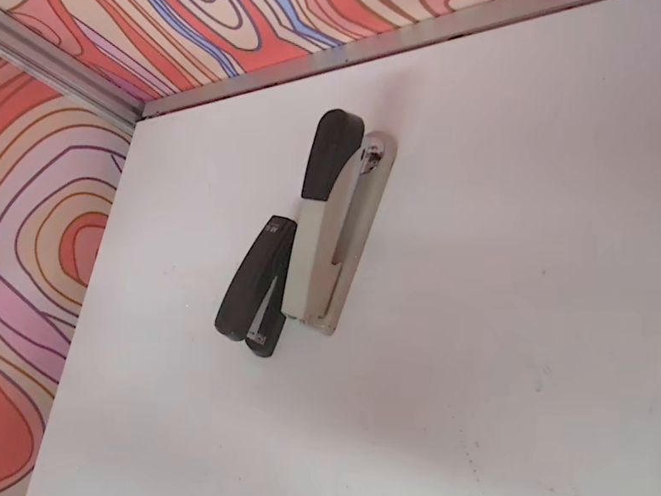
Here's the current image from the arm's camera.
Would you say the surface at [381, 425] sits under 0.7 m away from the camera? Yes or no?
yes

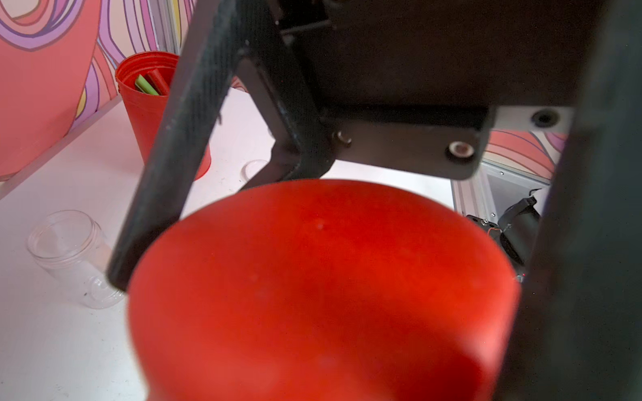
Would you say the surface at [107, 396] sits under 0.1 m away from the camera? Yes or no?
no

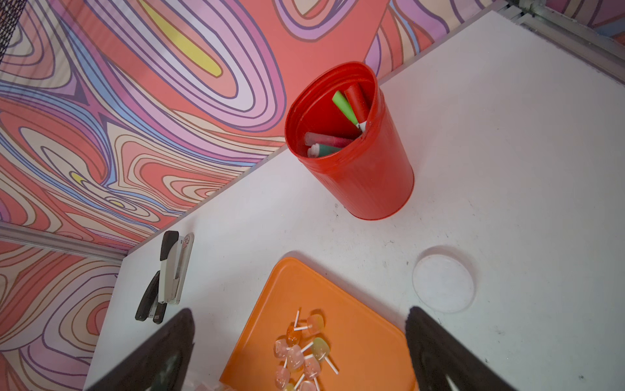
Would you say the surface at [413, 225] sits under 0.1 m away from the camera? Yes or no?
no

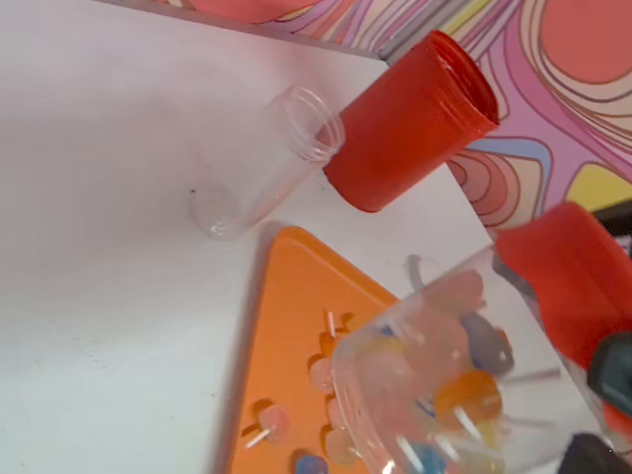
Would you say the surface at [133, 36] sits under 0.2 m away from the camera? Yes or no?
no

